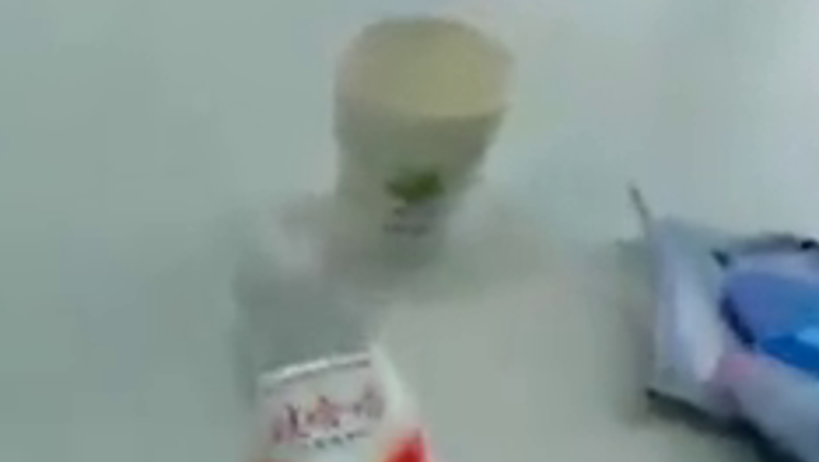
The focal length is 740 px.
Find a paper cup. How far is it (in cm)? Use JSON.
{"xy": [414, 173], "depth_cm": 27.2}
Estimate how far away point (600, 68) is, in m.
0.45
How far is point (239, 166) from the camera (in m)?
0.33
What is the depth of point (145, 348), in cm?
25.8
